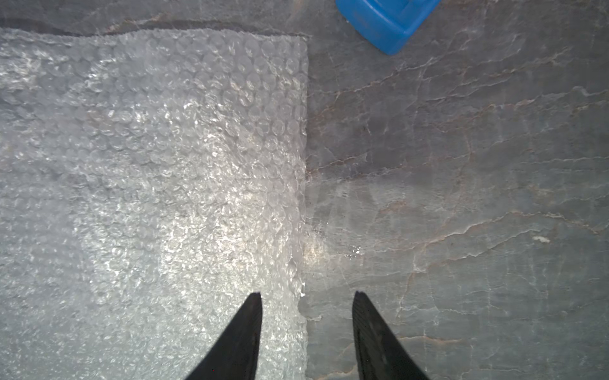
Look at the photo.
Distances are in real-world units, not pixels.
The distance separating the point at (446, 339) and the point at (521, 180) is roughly 137 millimetres.
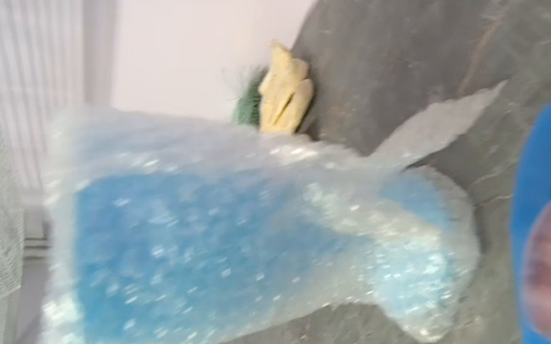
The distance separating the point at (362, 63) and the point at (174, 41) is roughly 235 millimetres.
